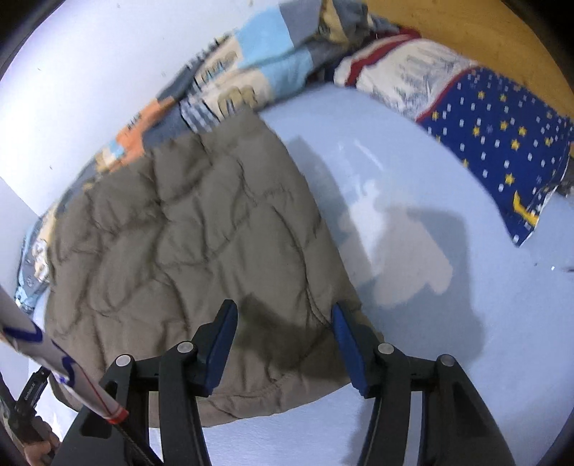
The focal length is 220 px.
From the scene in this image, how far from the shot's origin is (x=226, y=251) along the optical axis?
0.143m

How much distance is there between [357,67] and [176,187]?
0.461 meters

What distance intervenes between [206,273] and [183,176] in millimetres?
115

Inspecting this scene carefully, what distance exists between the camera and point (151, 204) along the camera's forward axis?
0.632 feet

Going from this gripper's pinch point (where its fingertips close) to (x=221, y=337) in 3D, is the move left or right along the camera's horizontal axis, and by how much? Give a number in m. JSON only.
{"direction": "left", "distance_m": 0.027}

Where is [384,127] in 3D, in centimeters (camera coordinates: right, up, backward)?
(16.0, 18.8, -28.6)

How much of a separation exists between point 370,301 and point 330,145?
0.226m

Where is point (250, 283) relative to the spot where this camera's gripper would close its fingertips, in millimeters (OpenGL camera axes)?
(-21, 14, 0)

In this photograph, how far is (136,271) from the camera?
14.5 cm

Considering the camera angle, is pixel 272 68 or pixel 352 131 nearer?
pixel 352 131

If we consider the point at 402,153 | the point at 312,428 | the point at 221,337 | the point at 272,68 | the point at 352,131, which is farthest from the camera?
the point at 272,68

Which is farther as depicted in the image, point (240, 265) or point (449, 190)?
point (449, 190)

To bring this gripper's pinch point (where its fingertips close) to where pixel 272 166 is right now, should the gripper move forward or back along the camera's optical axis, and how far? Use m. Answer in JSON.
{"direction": "forward", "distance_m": 0.034}

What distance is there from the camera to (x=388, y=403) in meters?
0.045

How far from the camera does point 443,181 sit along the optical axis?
208mm

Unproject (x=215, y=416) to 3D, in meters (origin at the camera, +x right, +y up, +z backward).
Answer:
(-0.040, -0.099, -0.094)

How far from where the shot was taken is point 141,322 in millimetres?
126

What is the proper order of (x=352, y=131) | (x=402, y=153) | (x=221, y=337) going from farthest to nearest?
(x=352, y=131) → (x=402, y=153) → (x=221, y=337)

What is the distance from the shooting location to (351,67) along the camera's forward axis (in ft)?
1.181

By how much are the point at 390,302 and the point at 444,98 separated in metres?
0.339

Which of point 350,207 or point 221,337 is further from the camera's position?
point 350,207

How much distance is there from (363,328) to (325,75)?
58.2 centimetres

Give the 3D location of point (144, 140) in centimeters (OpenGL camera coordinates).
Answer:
(-31.9, 24.3, -38.8)

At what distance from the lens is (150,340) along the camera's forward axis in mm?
121

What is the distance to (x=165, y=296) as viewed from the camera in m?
0.135

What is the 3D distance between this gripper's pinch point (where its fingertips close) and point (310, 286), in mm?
21

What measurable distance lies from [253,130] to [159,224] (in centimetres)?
12.9
